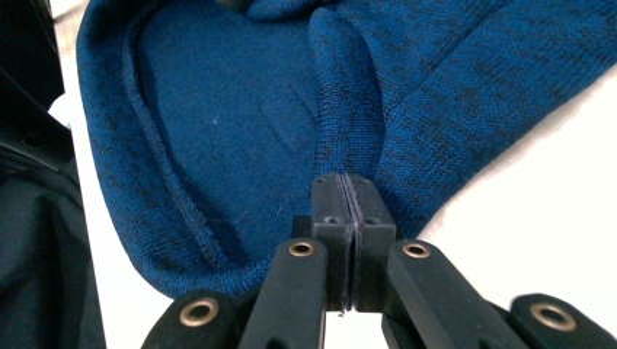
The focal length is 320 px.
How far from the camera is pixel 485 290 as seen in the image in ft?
0.319

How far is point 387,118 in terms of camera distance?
4.45 inches

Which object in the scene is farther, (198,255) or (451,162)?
(198,255)

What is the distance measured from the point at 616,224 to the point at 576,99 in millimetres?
38

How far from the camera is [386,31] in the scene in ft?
0.437

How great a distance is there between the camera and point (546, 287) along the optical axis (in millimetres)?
92

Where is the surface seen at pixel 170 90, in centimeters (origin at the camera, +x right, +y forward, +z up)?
(-7.9, 18.3, 4.8)

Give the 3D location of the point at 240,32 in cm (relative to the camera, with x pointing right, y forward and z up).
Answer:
(-3.8, 17.8, 8.0)

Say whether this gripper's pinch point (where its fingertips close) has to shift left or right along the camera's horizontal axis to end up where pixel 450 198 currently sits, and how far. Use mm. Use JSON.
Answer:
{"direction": "right", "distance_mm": 33}

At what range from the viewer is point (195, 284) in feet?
0.339

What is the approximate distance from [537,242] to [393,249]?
6.0cm

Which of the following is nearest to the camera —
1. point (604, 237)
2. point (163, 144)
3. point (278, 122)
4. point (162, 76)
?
point (604, 237)

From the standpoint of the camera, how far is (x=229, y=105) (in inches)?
6.42

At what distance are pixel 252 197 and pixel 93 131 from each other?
0.345 feet

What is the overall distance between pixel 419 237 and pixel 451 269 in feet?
0.109

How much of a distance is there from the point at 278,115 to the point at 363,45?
47 mm

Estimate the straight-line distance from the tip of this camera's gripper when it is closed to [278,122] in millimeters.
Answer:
46

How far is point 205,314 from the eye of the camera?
0.054m

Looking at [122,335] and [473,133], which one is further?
[122,335]

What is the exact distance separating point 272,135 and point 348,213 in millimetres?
69

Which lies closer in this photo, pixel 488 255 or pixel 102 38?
pixel 488 255

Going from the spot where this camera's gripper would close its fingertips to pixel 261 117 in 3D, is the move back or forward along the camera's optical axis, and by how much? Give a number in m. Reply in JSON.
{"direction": "forward", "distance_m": 0.036}

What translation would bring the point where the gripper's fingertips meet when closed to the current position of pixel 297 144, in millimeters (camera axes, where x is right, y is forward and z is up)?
(-13, 16, 19)

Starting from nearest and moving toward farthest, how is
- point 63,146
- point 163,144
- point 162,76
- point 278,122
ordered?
1. point 278,122
2. point 163,144
3. point 162,76
4. point 63,146

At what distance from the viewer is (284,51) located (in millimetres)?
162

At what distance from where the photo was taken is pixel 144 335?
0.136 meters

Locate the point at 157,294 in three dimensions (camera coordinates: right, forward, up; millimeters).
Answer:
(-67, 141, -54)
